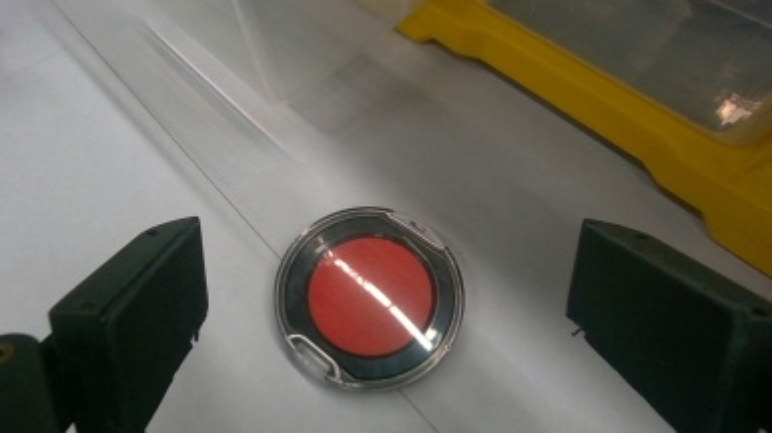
What's the actual width across the round red disc seen at (371,299)? In mm, please.
Answer:
I'd say 40mm.
